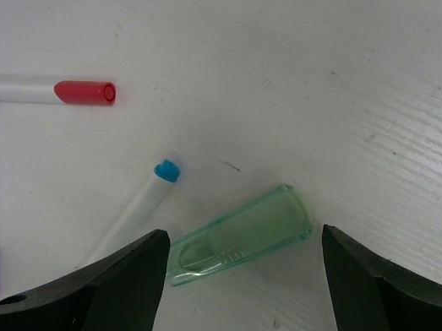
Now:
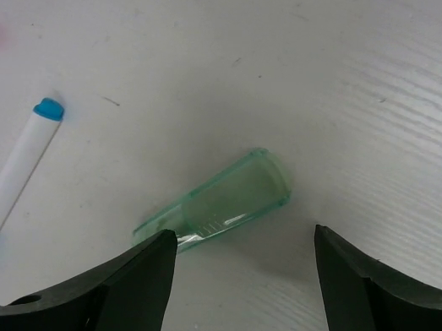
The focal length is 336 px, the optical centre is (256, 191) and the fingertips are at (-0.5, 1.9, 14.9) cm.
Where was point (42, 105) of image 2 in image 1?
[162, 167]
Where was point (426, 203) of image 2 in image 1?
out of view
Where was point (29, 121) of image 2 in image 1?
[146, 180]
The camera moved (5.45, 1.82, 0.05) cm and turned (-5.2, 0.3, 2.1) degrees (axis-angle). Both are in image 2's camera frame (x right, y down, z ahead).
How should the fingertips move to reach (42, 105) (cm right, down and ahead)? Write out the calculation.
Match in image 1: (162, 167)
Lens distortion: small
Without the rotation = (162, 167) rotated by (5.2, -0.3, -2.1) degrees = (158, 140)
Shift in x = 158 − 42 = 116 px
Pixels from centre = 158 − 256 = -98 px
Depth = (focal length × move right − pixels from centre × move ahead) ÷ shift = (336 × 5.45 − (-98) × 0.05) ÷ 116 = (1831.2 − (-4.9)) ÷ 116 = 1836.1 ÷ 116 = 15.8 cm
Right of the camera = (x − centre x) × depth ÷ focal length = (42 − 256) × 15.8 ÷ 336 = -10.1 cm
Down from the camera = (y − centre y) × depth ÷ focal length = (105 − 191) × 15.8 ÷ 336 = -4.0 cm
Offset = (right, down, depth) − fingertips = (-10.1, -4.0, 15.8) − (-0.5, 1.9, 14.9) = (-9.6, -5.9, 0.9) cm
Is that point where the fingertips would close? no
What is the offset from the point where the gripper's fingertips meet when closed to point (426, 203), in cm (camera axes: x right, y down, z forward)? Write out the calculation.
Match in image 1: out of view, so can't triangulate
Depth by eye ≈ 14.0 cm
Right of the camera = (x − centre x) × depth ÷ focal length = (426 − 256) × 14.0 ÷ 336 = 7.1 cm
Down from the camera = (y − centre y) × depth ÷ focal length = (203 − 191) × 14.0 ÷ 336 = 0.5 cm
Offset = (right, down, depth) − fingertips = (7.1, 0.5, 14.0) − (-0.5, 1.9, 14.9) = (7.6, -1.4, -0.9) cm
Is that point where the fingertips would close? no
